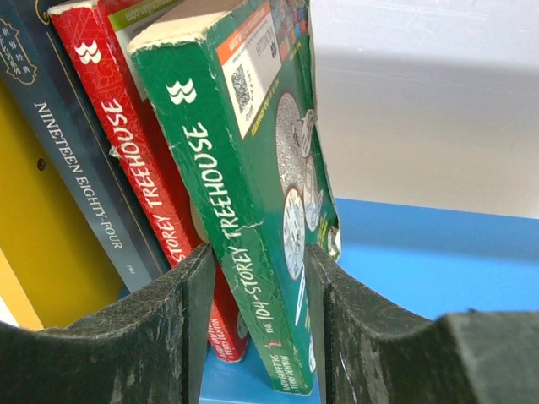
Q: So how far away from us is the red book at (96, 24) in this picture?
A: 10.6 cm
Q: Along the tool's pointing axis, how far past the tip is the dark blue book at (12, 25)?
A: 2.4 cm
Q: Could you tell me how far to the left or right the red book at (96, 24) is from the fingers?
A: 4.5 cm to the left
